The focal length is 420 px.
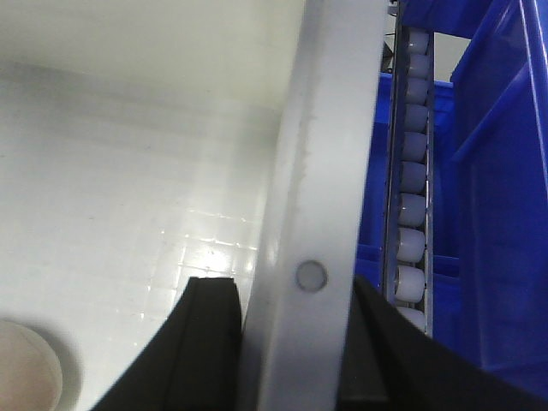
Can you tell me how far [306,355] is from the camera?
2.94 inches

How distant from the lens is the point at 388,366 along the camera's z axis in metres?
0.079

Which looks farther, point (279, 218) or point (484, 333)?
point (484, 333)

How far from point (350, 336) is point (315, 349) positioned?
0.057 ft

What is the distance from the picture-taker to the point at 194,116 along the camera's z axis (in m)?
0.329

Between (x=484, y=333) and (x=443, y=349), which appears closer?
(x=443, y=349)

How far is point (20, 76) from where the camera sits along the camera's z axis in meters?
0.339

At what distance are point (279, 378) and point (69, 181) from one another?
0.291 metres

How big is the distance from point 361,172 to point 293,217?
0.055 ft

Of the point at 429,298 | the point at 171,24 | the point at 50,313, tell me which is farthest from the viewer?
the point at 429,298

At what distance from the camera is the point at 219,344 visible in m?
0.082

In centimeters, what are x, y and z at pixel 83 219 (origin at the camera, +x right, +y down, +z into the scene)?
(-14.2, 2.3, 31.0)

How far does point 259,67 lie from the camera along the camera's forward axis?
275mm

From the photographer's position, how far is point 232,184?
31.5cm

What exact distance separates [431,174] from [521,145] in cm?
11.9

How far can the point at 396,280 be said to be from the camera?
1.172ft

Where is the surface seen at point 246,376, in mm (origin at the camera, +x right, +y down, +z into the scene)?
(-6, 38, 86)

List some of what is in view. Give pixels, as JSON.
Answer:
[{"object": "pinkish ball", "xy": [25, 367]}]
